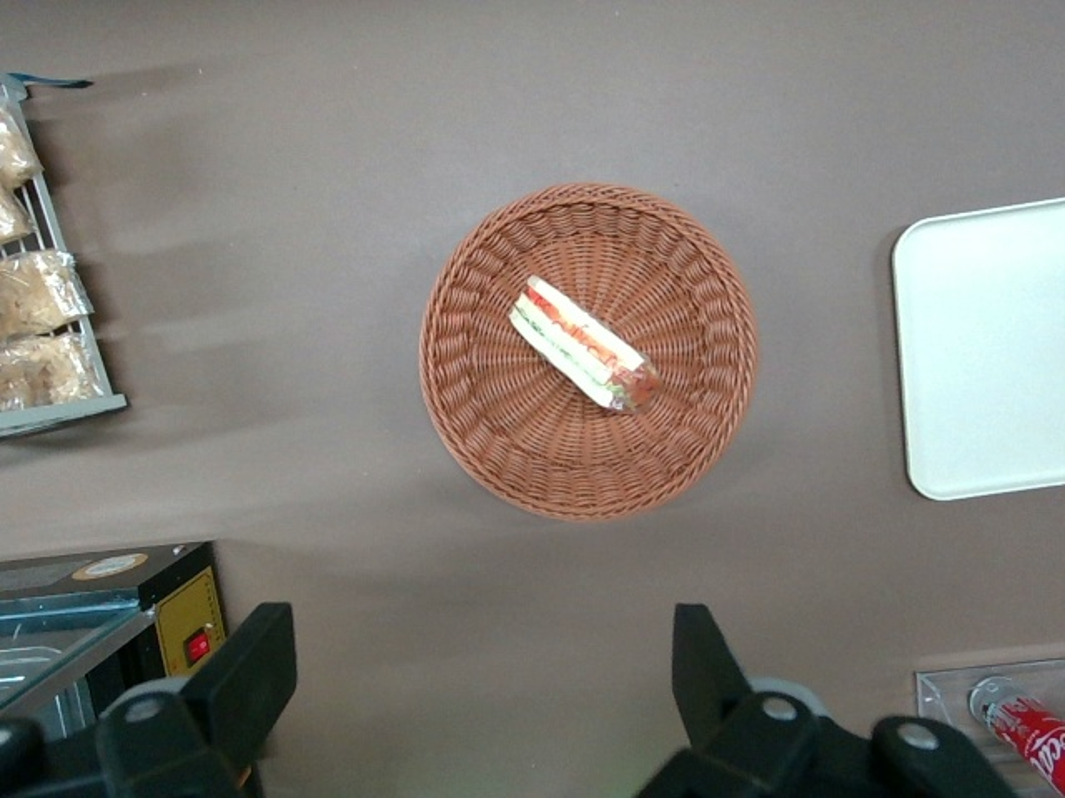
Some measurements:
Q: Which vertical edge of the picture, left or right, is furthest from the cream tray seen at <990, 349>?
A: Left
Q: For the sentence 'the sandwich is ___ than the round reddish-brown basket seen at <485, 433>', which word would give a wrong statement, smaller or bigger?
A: Bigger
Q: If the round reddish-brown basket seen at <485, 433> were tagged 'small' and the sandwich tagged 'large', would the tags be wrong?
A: Yes
